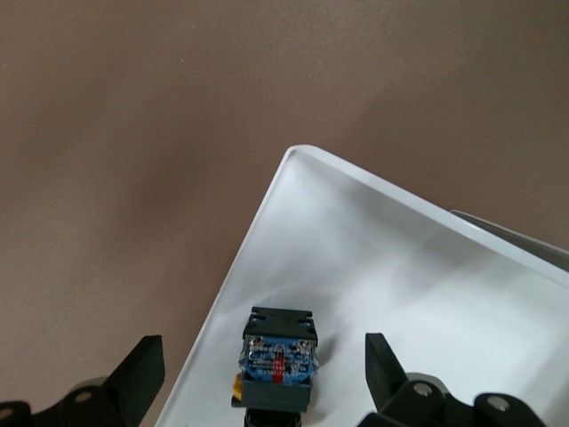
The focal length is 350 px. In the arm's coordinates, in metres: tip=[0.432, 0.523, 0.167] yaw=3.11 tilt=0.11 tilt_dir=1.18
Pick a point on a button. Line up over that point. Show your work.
Button: pixel (277, 360)
Where the gripper would land: (264, 340)
Error right in the image ≈ 0.007 m
Error up in the image ≈ -0.005 m
Image right, in the arm's axes = (cos(yaw), sin(yaw)) = (cos(3.11), sin(3.11)) = (-1.000, 0.032)
Image up, in the arm's axes = (-sin(yaw), cos(yaw)) = (-0.032, -1.000)
Move = error right * image right + error up * image up = 0.007 * (-1.000, 0.032) + (-0.005) * (-0.032, -1.000) = (-0.007, 0.005) m
Goal = tip + move = (0.432, 0.523) + (-0.007, 0.005) = (0.425, 0.528) m
Length of the move = sqrt((-0.007)^2 + 0.005^2) = 0.009 m
Already lined up (within 0.02 m)? 0.009 < 0.02, so yes
